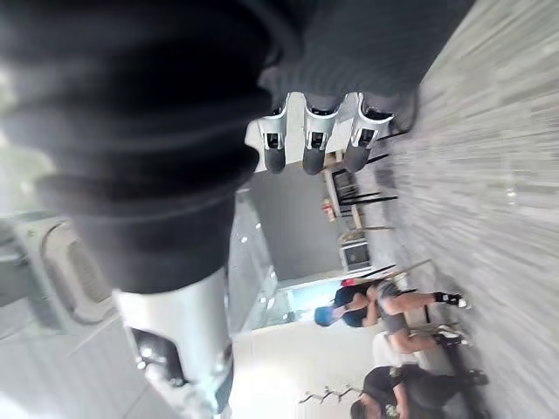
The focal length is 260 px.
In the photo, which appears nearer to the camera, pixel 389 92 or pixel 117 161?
pixel 117 161

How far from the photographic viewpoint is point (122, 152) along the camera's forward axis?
0.268ft

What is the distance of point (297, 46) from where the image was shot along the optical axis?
90 mm

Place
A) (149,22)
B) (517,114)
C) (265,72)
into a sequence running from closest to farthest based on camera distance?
(149,22) → (265,72) → (517,114)

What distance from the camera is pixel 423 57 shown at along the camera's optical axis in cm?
10.2

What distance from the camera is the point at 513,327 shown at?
4.365ft

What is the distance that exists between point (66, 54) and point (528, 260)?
1.587 metres

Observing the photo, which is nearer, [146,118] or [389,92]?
[146,118]

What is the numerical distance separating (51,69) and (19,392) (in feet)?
6.787

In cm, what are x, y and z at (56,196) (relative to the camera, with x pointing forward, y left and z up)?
(8.9, 7.2, 0.8)

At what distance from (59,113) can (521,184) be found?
57.99 inches

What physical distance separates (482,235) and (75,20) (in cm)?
179.8

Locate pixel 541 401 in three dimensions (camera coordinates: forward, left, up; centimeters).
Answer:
(118.4, -126.0, -85.0)

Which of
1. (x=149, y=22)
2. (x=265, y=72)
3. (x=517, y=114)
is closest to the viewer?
(x=149, y=22)

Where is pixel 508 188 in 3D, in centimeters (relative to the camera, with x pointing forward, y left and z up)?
(114.8, -103.2, 13.4)

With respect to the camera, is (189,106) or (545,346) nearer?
(189,106)

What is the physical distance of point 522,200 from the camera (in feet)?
3.558

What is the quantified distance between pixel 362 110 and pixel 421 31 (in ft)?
0.108

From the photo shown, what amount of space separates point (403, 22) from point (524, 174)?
1.360 meters

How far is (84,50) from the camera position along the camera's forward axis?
2.60 inches

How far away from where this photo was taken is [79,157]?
0.083 m

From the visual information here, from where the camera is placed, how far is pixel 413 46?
9.6cm

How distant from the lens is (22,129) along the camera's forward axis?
6.1cm
